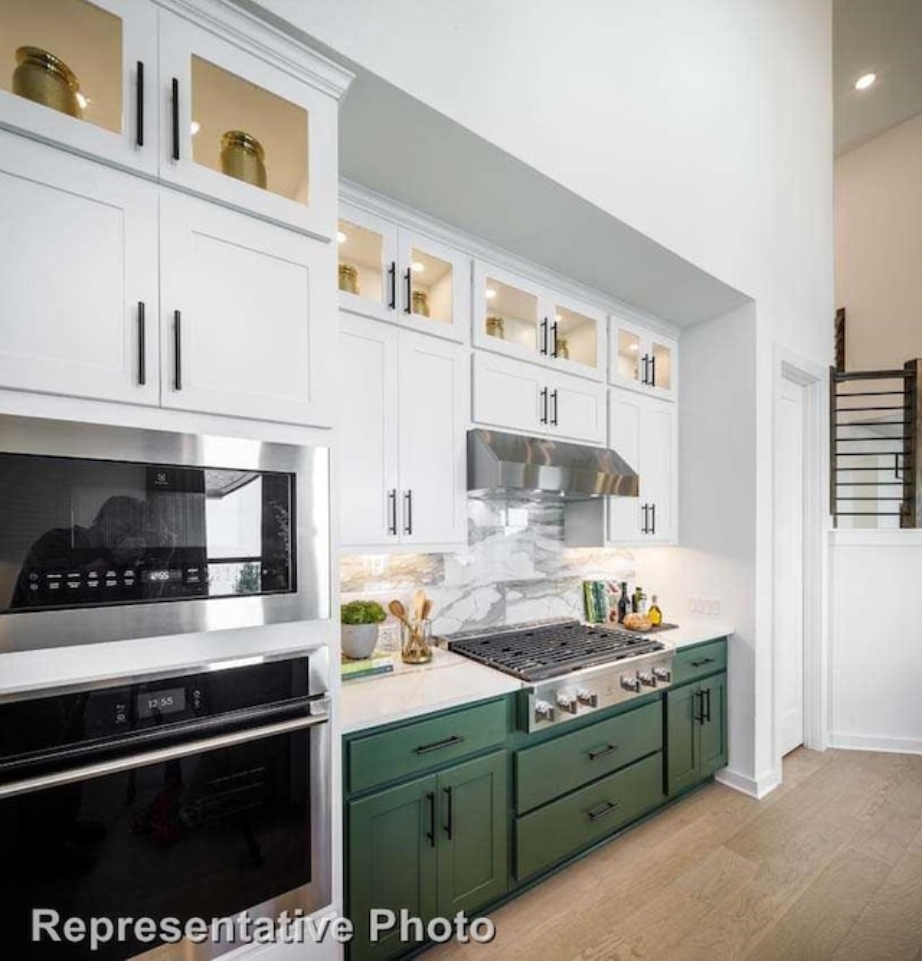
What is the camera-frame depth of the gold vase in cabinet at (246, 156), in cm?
145.1
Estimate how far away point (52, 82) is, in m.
1.18
